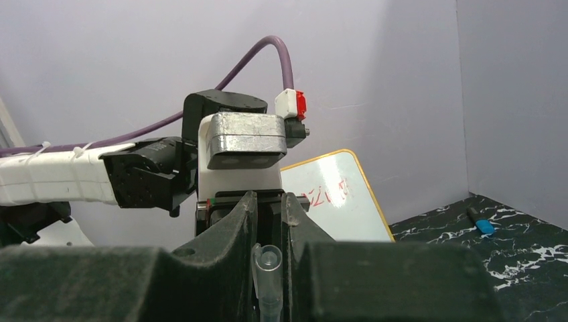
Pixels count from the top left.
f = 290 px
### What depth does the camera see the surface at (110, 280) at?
3 centimetres

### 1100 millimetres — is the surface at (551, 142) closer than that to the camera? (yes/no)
yes

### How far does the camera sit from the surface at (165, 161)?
25 centimetres

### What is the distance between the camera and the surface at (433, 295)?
3 centimetres

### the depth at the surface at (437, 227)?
65 centimetres

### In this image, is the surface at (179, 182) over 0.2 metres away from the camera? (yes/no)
yes

